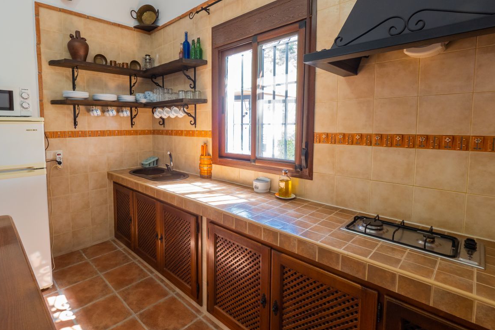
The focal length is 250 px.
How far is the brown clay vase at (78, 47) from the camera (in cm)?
259.3
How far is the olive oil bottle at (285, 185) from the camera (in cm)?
184.0
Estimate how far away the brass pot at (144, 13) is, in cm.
319.1
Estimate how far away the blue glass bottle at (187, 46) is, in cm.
267.8
